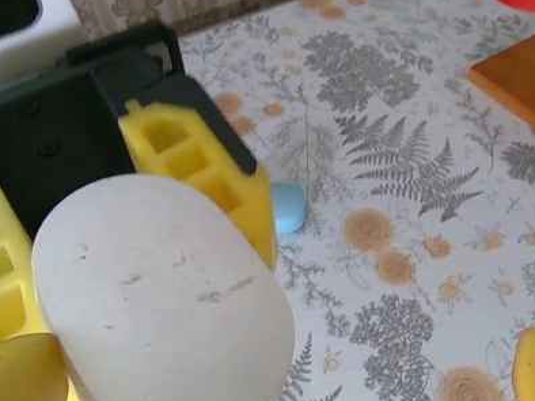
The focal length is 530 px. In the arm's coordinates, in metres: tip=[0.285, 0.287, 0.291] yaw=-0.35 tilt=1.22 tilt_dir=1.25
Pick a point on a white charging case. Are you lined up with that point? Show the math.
White charging case: pixel (167, 313)
Spot straight below the gripper: (293, 370)
Gap right in the picture ~ -0.023 m
Gap up in the picture ~ 0.008 m
Picture right, in the arm's axes = (cos(yaw), sin(yaw)) = (cos(-0.35), sin(-0.35)) = (0.939, -0.343)
Picture up, in the arm's axes = (-sin(yaw), cos(yaw)) = (0.343, 0.939)
Move = gap right * picture right + gap up * picture up = -0.023 * (0.939, -0.343) + 0.008 * (0.343, 0.939) = (-0.019, 0.015) m
Target = tip + move = (0.285, 0.287) + (-0.019, 0.015) = (0.266, 0.302) m
Distance to move = sqrt((-0.019)**2 + 0.015**2) = 0.024 m
Lined up (within 0.02 m)? 0.024 >= 0.02, so no
